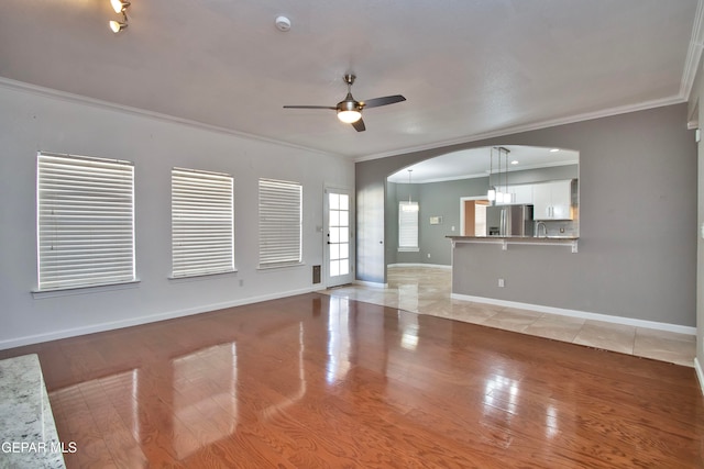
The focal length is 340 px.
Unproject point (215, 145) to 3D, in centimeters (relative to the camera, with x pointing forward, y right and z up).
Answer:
(506, -203, 132)

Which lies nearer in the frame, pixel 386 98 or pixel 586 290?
pixel 386 98

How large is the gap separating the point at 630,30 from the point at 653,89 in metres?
1.59

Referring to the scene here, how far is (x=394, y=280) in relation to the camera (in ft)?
26.1

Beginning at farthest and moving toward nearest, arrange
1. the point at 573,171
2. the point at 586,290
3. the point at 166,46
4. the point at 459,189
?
the point at 459,189
the point at 573,171
the point at 586,290
the point at 166,46

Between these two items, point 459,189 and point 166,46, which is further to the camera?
point 459,189

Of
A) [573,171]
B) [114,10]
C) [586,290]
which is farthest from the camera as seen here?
[573,171]

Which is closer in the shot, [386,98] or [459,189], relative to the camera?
[386,98]

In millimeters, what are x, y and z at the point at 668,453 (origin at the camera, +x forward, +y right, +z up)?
(1900, 1763, -1220)

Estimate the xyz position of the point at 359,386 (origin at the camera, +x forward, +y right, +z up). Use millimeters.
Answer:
(2703, 57, -1204)

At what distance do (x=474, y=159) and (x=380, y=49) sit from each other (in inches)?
213

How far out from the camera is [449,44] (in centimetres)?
276

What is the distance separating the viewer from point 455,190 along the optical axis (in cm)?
1000

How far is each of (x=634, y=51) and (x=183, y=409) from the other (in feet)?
14.9

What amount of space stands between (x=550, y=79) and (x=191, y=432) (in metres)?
4.30

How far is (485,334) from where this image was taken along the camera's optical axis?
4.00 metres

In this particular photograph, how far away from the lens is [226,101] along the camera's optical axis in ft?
13.1

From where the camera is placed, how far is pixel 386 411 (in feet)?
7.65

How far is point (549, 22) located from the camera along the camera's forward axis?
2488 mm

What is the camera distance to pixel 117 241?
4145mm

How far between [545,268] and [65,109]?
6.39 metres

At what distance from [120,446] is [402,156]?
587 cm

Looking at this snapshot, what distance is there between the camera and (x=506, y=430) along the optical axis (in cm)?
212
